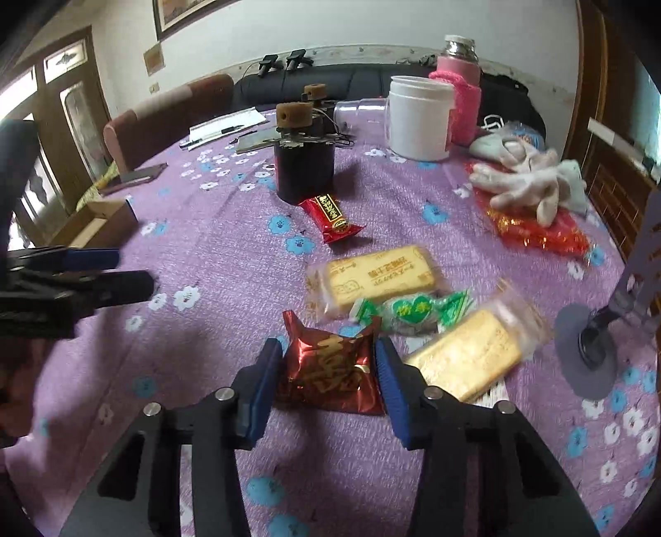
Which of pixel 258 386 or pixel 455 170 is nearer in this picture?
pixel 258 386

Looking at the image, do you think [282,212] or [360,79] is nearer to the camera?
[282,212]

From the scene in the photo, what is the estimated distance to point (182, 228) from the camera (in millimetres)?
232

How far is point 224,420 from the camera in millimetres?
64

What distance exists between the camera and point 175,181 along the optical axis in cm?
32.8

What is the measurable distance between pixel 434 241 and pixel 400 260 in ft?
0.118

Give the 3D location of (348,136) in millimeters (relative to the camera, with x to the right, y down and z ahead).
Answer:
(29, -210, 336)

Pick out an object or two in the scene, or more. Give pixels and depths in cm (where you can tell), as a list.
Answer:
- phone stand (598, 330)
- pink flask (459, 95)
- white tub (417, 115): 24.1 cm
- green candy packet (408, 311): 13.0 cm
- dark red foil snack packet (330, 367): 11.0 cm
- red snack bar (330, 217): 19.1 cm

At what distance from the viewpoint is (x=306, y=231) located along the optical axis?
0.680 ft

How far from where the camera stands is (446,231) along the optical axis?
0.558 ft

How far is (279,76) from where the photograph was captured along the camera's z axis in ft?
3.706

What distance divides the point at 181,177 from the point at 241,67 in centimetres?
167.8

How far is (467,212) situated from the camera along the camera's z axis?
7.66 inches

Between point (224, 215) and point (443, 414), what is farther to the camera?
point (224, 215)

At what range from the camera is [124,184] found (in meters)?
0.351

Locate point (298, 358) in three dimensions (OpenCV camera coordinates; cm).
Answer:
(-1.4, 3.7, 11.1)

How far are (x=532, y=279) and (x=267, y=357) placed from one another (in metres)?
0.192

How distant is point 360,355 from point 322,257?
0.091 m
